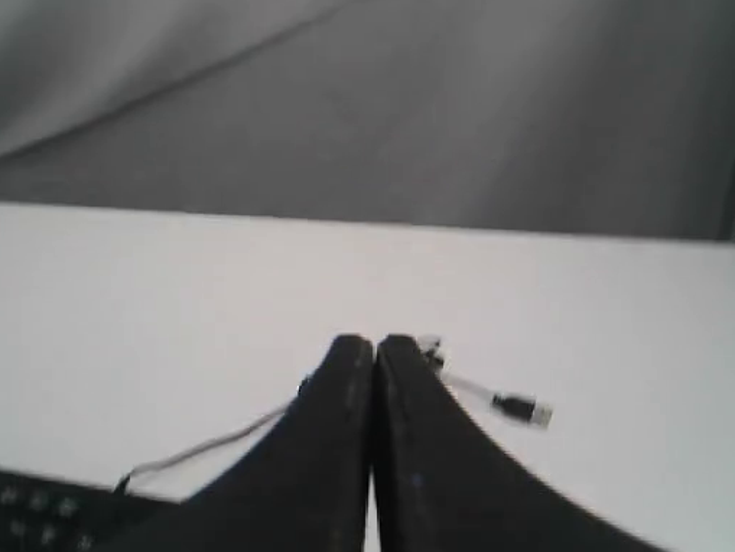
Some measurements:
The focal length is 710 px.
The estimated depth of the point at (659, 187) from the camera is 1.197 m.
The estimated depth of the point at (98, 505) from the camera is 0.428 m.
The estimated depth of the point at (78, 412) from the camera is 0.530 m.
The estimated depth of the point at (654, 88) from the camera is 1.108 m.
